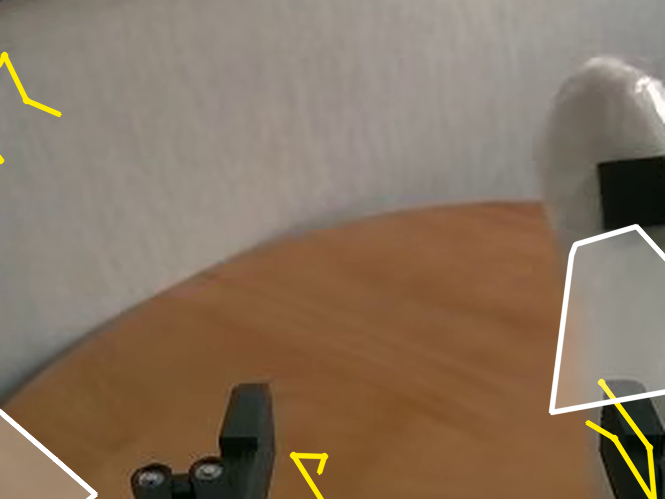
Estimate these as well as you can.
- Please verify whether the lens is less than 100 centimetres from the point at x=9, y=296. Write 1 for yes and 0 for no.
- 1
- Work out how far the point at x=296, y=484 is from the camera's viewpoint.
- 45.4 centimetres or so.
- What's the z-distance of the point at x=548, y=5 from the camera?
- Maybe 73.9 centimetres.
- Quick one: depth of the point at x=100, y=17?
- Depth: 53.4 centimetres.
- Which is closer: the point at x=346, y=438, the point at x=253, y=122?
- That would be the point at x=346, y=438.
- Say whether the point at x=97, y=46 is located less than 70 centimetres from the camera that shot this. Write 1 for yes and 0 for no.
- 1
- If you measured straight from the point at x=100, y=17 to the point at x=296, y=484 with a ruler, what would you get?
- Estimated: 31.0 centimetres.
